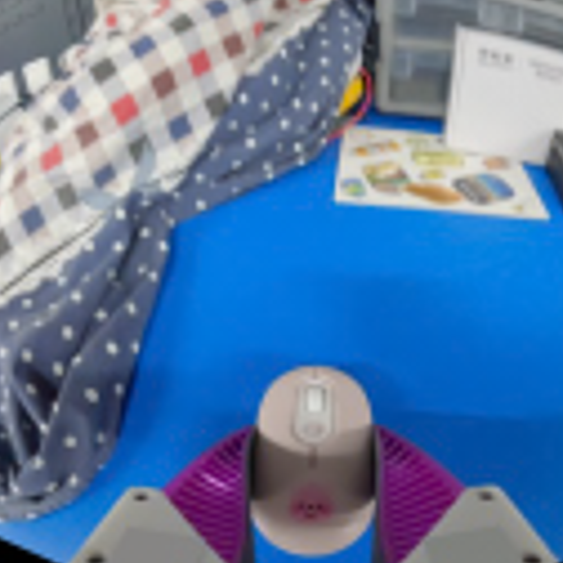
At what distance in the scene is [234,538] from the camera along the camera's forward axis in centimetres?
8.0

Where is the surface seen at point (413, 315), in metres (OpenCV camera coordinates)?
(0.091, 0.023, 0.259)

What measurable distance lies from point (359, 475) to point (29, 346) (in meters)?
0.219

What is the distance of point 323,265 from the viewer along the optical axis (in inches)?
11.73

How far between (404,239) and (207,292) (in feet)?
0.535

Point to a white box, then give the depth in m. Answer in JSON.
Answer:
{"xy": [525, 87], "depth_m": 0.310}

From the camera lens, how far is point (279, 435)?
0.130 metres

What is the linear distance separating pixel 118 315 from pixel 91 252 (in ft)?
0.219

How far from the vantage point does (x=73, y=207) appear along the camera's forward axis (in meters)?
0.282

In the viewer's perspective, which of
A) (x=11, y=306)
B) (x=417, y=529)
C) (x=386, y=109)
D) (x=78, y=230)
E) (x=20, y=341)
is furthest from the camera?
(x=386, y=109)

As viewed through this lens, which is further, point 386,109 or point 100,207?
point 386,109

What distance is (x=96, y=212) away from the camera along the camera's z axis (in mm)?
290

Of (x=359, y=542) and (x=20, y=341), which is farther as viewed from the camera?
(x=20, y=341)

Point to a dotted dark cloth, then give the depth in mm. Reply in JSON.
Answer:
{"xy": [127, 297], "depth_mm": 263}

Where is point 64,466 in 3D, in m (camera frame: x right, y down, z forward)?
(-0.131, 0.109, 0.186)

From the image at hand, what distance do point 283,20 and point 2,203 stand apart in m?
0.315

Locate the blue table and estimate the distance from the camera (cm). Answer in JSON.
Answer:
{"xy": [435, 310], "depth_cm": 26.0}

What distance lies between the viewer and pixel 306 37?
32.2cm

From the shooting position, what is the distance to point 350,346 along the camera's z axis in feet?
0.815

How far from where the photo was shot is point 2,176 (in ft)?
0.875

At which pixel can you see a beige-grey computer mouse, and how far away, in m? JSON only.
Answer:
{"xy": [315, 449], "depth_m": 0.125}
